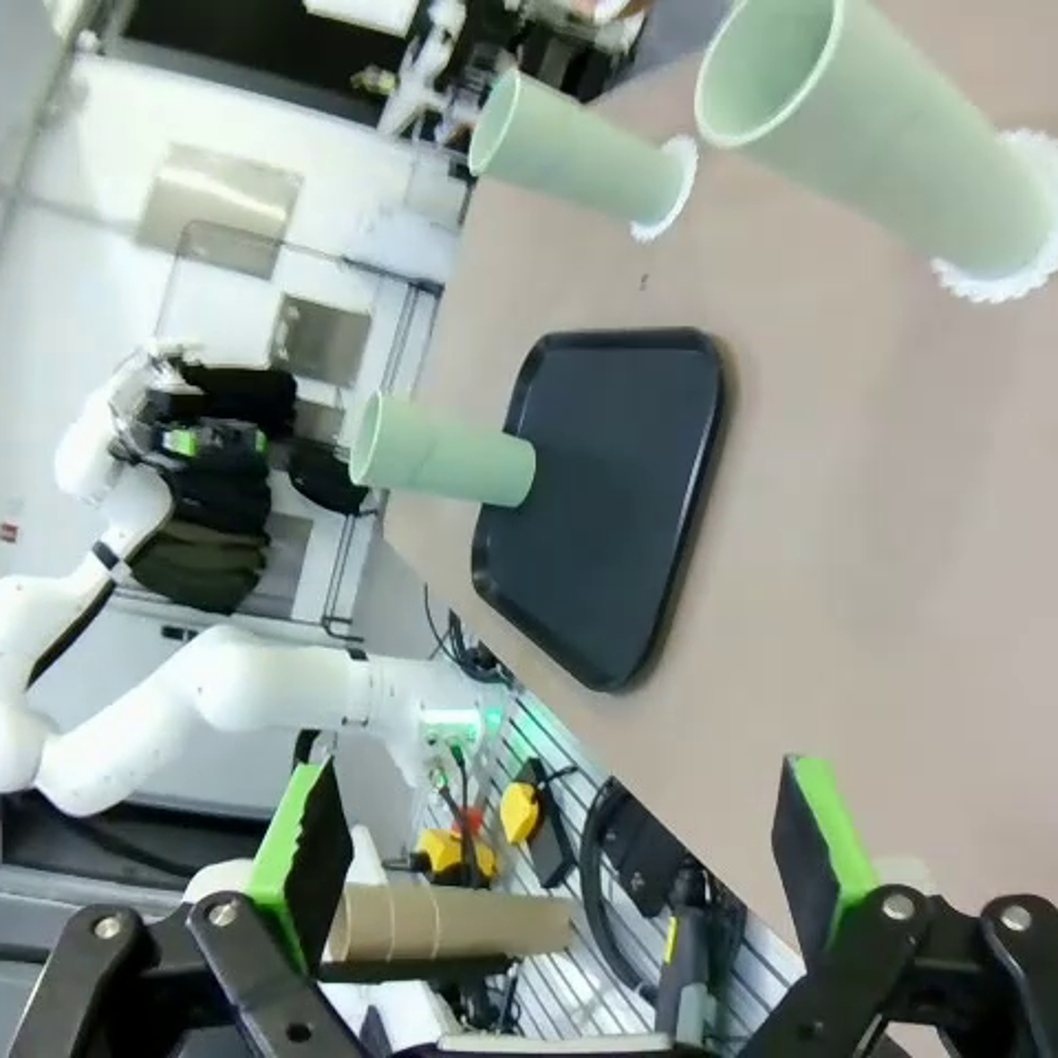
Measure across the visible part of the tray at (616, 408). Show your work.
Real size ~ 26.3 cm
Edge pixels: (548, 653), (640, 331)
Apparent size = sqrt((640 - 548)**2 + (653 - 331)**2) = 335 px
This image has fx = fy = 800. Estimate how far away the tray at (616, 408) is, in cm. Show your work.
Distance from the camera = focal length * real size / apparent size = 800 * 26.3 / 335 = 62.8 cm
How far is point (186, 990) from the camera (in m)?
0.093
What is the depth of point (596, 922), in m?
0.750
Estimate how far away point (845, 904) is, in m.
0.099
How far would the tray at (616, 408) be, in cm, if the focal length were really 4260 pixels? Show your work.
Distance from the camera = focal length * real size / apparent size = 4260 * 26.3 / 335 = 334.4 cm
